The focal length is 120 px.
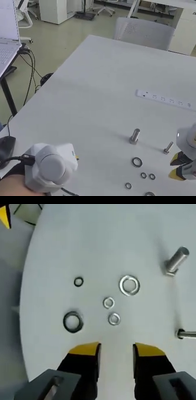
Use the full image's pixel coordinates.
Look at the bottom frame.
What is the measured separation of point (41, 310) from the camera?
0.21m

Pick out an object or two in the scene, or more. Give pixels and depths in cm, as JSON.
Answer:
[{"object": "large bolt", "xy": [175, 260], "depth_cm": 15.5}, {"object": "thinner small bolt", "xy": [189, 334], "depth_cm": 13.9}]

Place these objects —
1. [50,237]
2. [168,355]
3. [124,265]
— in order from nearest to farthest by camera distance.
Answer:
[168,355] → [124,265] → [50,237]

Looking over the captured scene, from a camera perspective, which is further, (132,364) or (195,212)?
(195,212)

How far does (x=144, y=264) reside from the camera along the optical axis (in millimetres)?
203

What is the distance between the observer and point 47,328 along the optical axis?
202 millimetres

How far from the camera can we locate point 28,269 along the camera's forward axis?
23.2cm

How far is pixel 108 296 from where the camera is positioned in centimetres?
19.9

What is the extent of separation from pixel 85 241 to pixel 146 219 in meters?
0.15

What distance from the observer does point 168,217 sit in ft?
0.73

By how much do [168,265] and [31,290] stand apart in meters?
0.26

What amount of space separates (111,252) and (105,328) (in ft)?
0.44

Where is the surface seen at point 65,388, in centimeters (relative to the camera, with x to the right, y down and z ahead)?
(-1.9, 4.7, 5.4)

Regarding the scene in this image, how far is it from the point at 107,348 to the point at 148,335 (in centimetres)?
6.8

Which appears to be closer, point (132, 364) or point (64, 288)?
point (132, 364)

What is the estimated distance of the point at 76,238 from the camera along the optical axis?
9.15 inches

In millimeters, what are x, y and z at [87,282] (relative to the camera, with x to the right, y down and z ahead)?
(-18, -32, 209)

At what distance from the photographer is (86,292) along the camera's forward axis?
0.674ft
